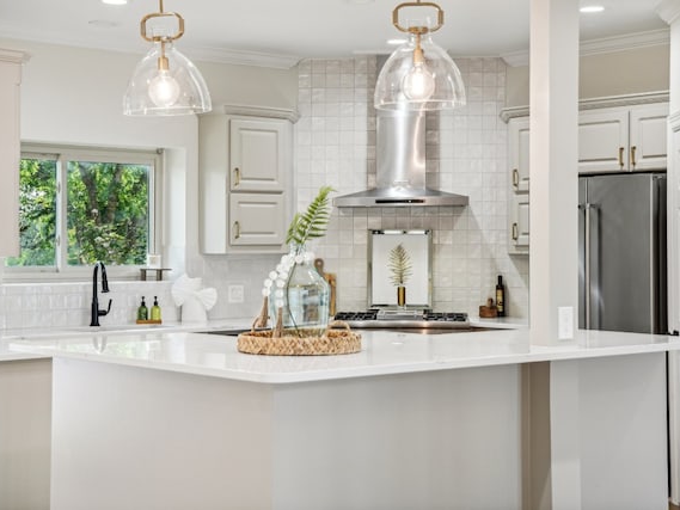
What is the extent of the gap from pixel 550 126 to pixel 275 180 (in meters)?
2.93

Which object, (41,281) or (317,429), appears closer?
(317,429)

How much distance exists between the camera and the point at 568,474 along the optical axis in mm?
3425

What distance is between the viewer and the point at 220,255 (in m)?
6.15

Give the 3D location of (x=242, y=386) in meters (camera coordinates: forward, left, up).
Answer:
(2.88, 0.30, -0.40)

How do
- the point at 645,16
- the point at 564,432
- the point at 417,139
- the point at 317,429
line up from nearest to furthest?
1. the point at 317,429
2. the point at 564,432
3. the point at 645,16
4. the point at 417,139

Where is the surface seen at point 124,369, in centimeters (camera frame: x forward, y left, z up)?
(332, 76, -40)

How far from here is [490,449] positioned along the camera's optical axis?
3.39 meters

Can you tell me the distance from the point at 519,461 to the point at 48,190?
11.6 ft

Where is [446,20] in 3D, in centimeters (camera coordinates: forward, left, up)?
(544, -61, 135)

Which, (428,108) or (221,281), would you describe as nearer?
(428,108)

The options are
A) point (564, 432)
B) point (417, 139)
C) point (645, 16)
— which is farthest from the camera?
point (417, 139)

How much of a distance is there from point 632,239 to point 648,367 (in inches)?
68.8

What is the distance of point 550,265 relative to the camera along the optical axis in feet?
11.0

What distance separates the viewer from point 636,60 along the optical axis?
18.9 ft

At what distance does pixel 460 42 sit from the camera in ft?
19.4

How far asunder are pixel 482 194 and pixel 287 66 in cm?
157

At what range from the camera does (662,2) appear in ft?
16.3

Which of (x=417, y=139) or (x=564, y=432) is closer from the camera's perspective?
(x=564, y=432)

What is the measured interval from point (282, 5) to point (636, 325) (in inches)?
103

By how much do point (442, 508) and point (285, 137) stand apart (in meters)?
3.33

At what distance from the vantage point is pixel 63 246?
5.76m

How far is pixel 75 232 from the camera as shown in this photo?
230 inches
